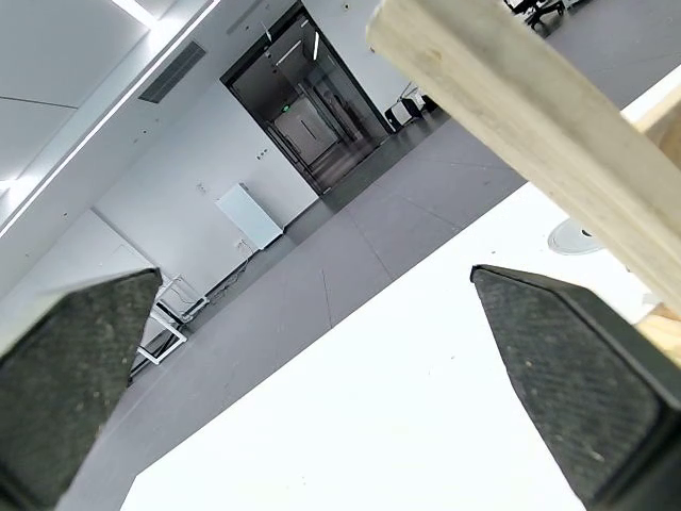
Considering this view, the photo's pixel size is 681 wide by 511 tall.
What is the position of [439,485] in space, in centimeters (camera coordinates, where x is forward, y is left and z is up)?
(22.7, -7.0, -15.1)

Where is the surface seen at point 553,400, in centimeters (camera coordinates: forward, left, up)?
(6.6, -4.4, -2.7)

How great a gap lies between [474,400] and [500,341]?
20.7 cm

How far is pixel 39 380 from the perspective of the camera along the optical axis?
57 millimetres

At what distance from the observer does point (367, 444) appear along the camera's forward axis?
0.990ft

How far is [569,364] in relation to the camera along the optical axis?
6.1 cm

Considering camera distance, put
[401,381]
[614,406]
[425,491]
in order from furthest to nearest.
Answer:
1. [401,381]
2. [425,491]
3. [614,406]

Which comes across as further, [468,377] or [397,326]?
[397,326]

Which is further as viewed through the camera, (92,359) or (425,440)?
(425,440)

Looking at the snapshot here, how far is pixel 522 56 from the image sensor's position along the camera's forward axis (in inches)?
3.98

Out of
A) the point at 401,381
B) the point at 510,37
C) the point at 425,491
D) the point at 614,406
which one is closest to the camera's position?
the point at 614,406

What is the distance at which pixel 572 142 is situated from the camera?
0.105 m

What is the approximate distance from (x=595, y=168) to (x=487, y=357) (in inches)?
8.43

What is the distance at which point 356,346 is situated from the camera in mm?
456

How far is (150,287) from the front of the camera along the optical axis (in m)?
0.088

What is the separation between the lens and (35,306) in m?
0.061

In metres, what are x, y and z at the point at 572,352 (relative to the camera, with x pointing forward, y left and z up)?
(0.060, -0.043, -0.015)

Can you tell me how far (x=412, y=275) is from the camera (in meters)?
0.511

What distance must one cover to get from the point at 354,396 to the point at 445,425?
13.1 cm

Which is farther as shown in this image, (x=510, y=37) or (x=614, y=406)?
(x=510, y=37)

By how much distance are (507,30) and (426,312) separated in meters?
0.334
